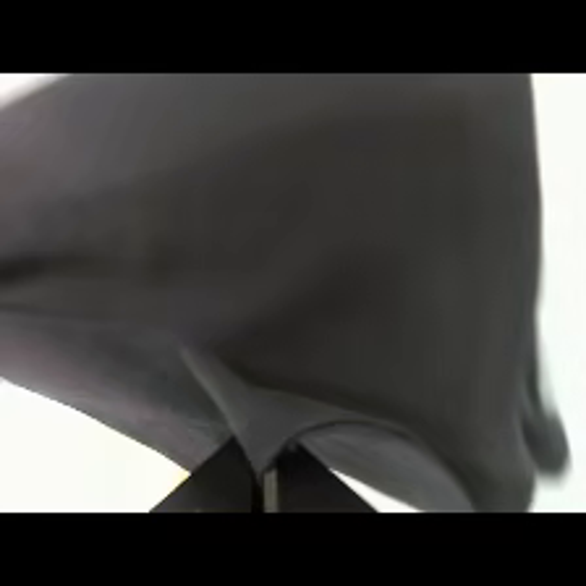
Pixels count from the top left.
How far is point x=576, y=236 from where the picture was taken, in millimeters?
175 millimetres

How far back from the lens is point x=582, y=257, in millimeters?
176 millimetres

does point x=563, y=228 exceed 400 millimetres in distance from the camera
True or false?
false

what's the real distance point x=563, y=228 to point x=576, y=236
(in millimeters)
4 millimetres

